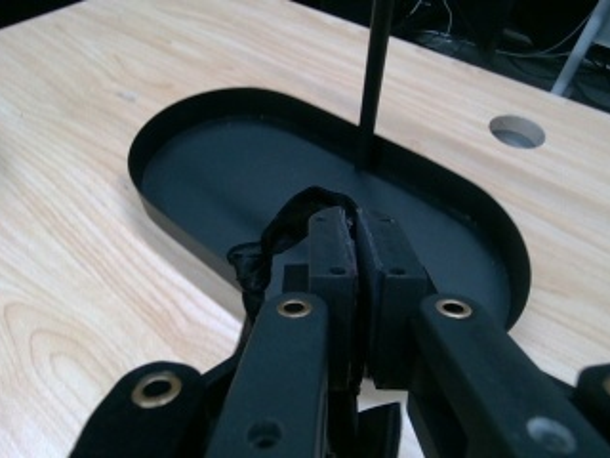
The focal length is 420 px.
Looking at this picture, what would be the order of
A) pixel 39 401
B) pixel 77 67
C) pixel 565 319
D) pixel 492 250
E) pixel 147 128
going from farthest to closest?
pixel 77 67 > pixel 147 128 > pixel 492 250 > pixel 565 319 > pixel 39 401

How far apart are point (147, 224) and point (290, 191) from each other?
0.349 ft

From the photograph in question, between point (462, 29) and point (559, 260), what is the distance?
176.5cm

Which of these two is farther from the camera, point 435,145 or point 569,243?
point 435,145

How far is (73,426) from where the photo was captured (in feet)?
0.696

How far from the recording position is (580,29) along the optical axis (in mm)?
1505

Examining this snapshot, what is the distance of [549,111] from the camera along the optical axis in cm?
39.0

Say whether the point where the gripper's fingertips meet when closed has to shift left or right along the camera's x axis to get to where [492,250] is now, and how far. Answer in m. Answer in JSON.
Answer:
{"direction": "right", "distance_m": 0.116}

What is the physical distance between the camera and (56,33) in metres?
0.490

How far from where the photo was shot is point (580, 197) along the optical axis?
316mm

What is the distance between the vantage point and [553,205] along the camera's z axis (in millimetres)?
311

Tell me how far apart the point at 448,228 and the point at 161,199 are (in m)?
0.212

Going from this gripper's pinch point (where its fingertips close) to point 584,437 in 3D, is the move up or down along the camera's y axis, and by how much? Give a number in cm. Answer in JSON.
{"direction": "down", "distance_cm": 1.7}

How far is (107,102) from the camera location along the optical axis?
39.9 centimetres

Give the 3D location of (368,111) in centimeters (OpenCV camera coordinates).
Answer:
(4.4, -8.0, 28.3)

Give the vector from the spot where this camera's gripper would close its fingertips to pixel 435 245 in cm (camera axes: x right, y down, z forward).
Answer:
(7.8, 0.5, 16.9)

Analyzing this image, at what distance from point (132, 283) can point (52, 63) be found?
0.319 metres

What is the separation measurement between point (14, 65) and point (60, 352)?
36.0cm

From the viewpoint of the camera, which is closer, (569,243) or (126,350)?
(126,350)

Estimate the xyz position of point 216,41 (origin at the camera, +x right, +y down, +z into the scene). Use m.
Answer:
(-0.102, -0.216, 0.477)

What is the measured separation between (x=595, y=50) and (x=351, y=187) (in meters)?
1.895

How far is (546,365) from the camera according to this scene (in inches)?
9.09

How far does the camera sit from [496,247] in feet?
0.907

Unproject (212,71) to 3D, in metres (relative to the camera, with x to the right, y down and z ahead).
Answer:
(-0.096, -0.165, 0.435)

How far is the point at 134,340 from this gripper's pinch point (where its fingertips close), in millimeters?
180

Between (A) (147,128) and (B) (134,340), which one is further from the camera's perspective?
(A) (147,128)

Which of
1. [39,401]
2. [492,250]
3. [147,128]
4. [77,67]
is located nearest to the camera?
[39,401]
